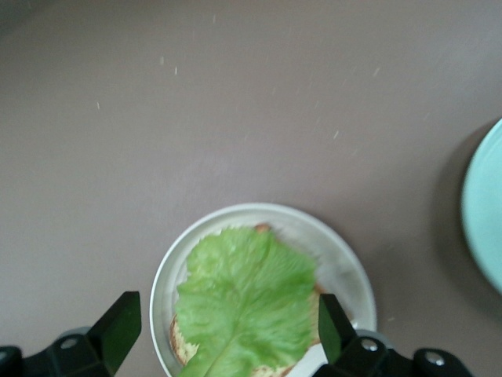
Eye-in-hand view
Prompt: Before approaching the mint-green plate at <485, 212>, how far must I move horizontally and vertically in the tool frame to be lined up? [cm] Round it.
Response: To line the gripper up with the mint-green plate at <485, 212> in its own frame, it should move 21 centimeters to the right and 3 centimeters up.

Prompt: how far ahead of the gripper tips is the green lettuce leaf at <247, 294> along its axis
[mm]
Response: Still 89 millimeters.

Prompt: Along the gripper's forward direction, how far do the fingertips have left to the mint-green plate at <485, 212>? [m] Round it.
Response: It's 0.09 meters.

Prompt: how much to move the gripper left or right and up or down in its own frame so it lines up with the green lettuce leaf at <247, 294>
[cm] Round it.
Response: Go 1 centimeter to the right and 4 centimeters down.

